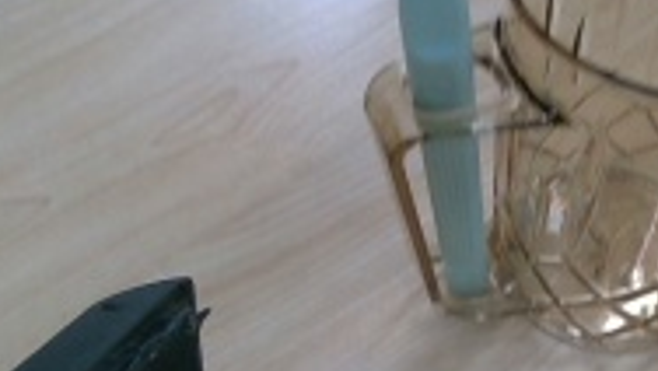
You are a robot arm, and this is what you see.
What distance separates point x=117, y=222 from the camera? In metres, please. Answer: 0.254
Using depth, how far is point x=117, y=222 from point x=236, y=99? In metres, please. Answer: 0.063
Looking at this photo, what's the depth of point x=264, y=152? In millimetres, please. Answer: 267
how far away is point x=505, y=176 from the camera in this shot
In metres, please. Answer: 0.177
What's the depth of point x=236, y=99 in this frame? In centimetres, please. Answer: 28.5
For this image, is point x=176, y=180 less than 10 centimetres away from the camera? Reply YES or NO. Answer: NO
